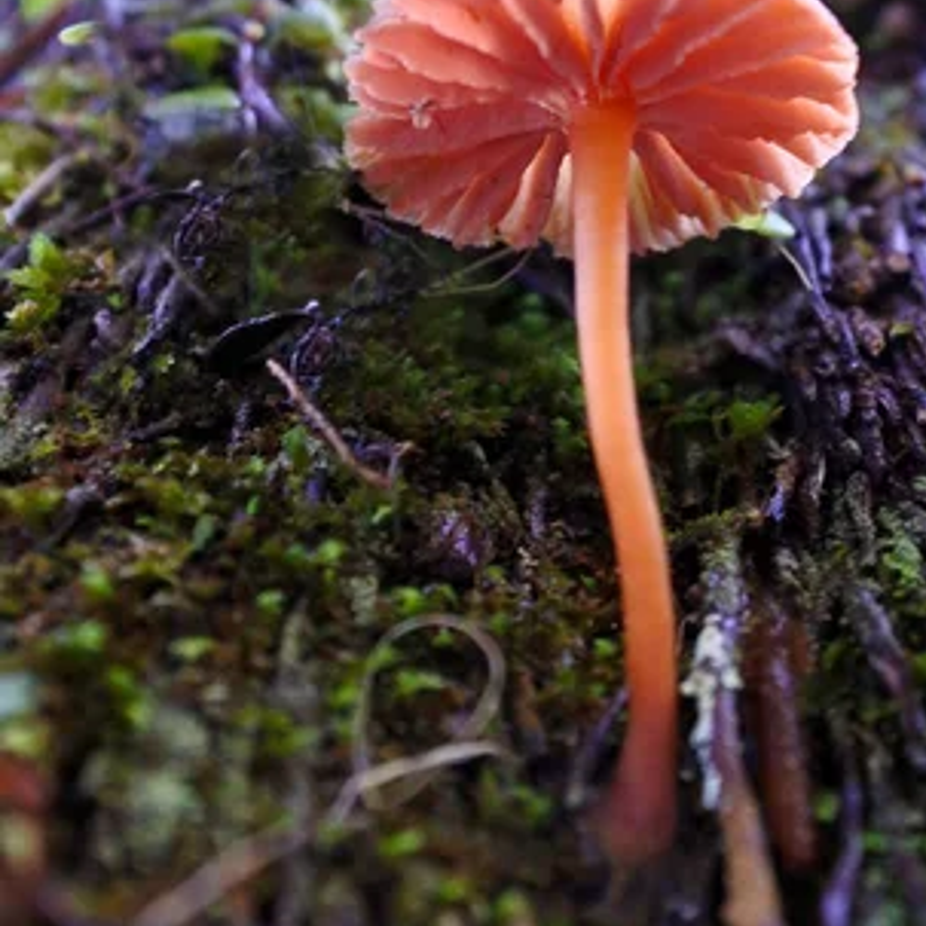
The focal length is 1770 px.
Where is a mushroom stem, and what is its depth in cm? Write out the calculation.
Location: (624, 484)
Opposite edges: (594, 105), (655, 851)
Apparent size = √((655 − 594)² + (851 − 105)²) = 748 px
True size ≈ 3.0 cm
Depth = focal length × true size ÷ apparent size = 1770 × 3.0 ÷ 748 = 7.1 cm
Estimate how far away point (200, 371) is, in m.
0.076
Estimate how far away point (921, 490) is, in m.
0.074
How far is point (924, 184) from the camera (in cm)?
8.8
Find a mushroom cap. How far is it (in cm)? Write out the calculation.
Location: (579, 50)
Opposite edges: (352, 93), (854, 68)
Apparent size = √((854 − 352)² + (93 − 68)²) = 503 px
True size ≈ 2.1 cm
Depth = focal length × true size ÷ apparent size = 1770 × 2.1 ÷ 503 = 7.4 cm
